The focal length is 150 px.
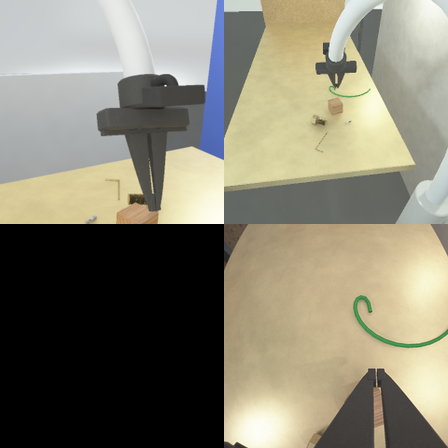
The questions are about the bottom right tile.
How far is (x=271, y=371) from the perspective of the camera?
0.23 meters

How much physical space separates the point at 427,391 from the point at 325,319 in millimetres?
188

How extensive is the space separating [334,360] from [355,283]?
0.418 feet

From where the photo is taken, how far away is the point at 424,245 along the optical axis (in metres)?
0.23

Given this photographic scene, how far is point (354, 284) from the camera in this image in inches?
9.06

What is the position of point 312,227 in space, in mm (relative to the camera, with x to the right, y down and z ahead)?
(-69, -257, 286)

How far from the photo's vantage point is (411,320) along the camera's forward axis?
20.1 cm

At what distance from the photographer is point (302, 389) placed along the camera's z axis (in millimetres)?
209

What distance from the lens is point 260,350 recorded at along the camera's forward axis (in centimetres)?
23.6

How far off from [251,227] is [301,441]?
23.93 inches

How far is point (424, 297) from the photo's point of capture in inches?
8.04

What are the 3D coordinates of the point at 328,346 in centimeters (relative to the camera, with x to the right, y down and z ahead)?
(-1.1, 1.5, 21.6)

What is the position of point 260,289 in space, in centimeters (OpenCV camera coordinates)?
(-15.8, -9.3, 26.7)

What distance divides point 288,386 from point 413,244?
35.0 cm

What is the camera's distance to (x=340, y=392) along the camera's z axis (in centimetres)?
19.8

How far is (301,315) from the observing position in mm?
235
